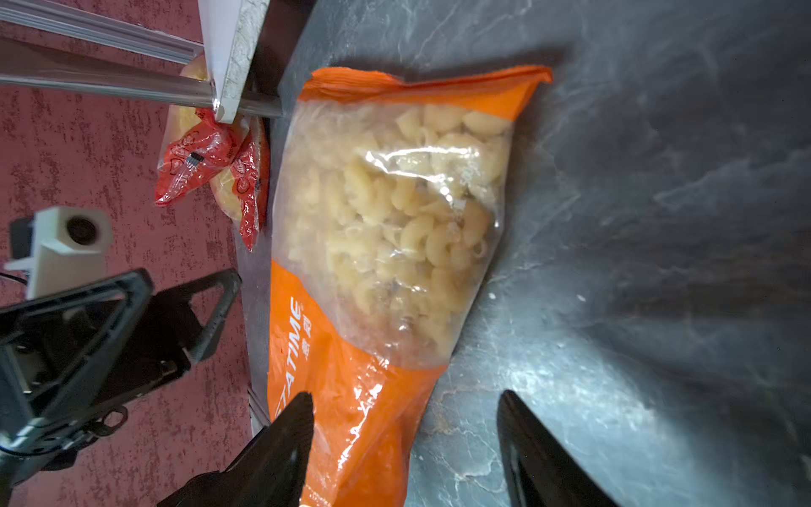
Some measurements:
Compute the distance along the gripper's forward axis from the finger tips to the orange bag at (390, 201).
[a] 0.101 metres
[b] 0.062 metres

[b] 0.062 metres

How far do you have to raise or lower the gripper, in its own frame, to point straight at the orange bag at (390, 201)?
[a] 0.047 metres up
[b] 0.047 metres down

[a] 0.047 metres up

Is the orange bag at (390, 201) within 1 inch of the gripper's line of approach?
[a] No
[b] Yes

[a] No

